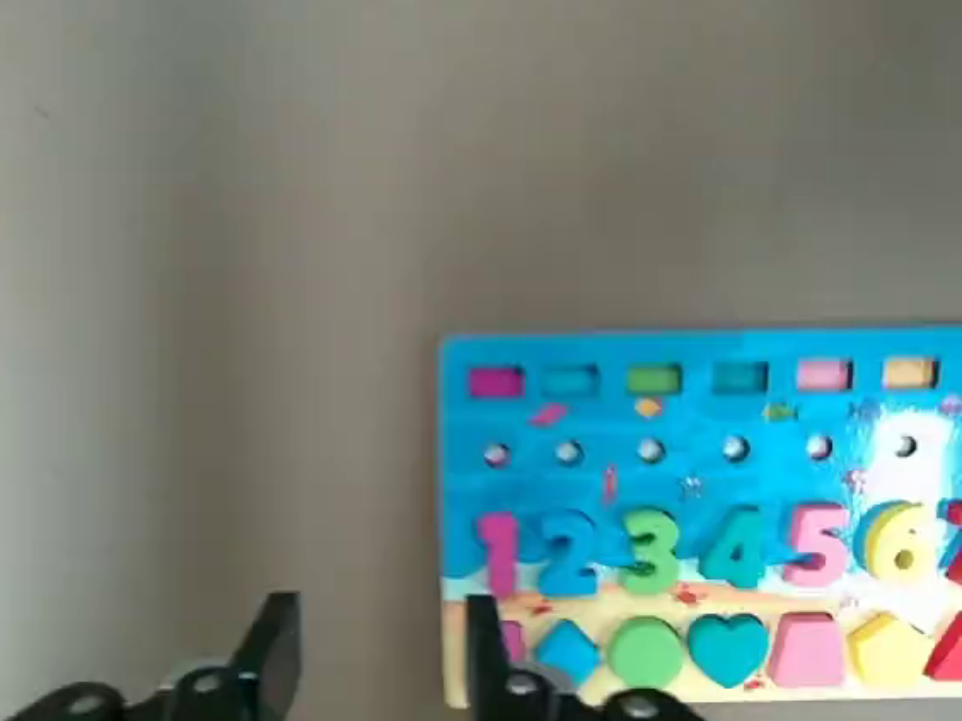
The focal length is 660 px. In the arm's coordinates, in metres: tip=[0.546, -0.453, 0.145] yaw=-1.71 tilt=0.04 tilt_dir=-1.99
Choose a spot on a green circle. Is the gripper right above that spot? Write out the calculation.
Green circle: at (645, 648)
Where the gripper would land: (394, 476)
Offset right in the image ≈ 0.115 m
Offset up in the image ≈ -0.080 m
Image right, in the arm's axes = (cos(yaw), sin(yaw)) = (cos(-1.71), sin(-1.71)) = (-0.139, -0.990)
Image up, in the arm's axes = (-sin(yaw), cos(yaw)) = (0.990, -0.139)
Move = offset right × image right + offset up × image up = 0.115 × (-0.139, -0.990) + (-0.080) × (0.990, -0.139) = (-0.095, -0.103) m
New position = tip + move = (0.546, -0.453) + (-0.095, -0.103) = (0.451, -0.556) m
Distance to move = √((-0.095)² + (-0.103)²) = 0.140 m
Lined up (within 0.02 m)? 0.140 ≥ 0.02, so no
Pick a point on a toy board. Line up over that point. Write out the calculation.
Toy board: at (695, 513)
Where the gripper would land: (394, 476)
Offset right in the image ≈ 0.137 m
Offset up in the image ≈ -0.017 m
Image right, in the arm's axes = (cos(yaw), sin(yaw)) = (cos(-1.71), sin(-1.71)) = (-0.139, -0.990)
Image up, in the arm's axes = (-sin(yaw), cos(yaw)) = (0.990, -0.139)
Move = offset right × image right + offset up × image up = 0.137 × (-0.139, -0.990) + (-0.017) × (0.990, -0.139) = (-0.036, -0.133) m
New position = tip + move = (0.546, -0.453) + (-0.036, -0.133) = (0.510, -0.586) m
Distance to move = √((-0.036)² + (-0.133)²) = 0.138 m
Lined up before the move (within 0.02 m)? 0.138 ≥ 0.02, so no
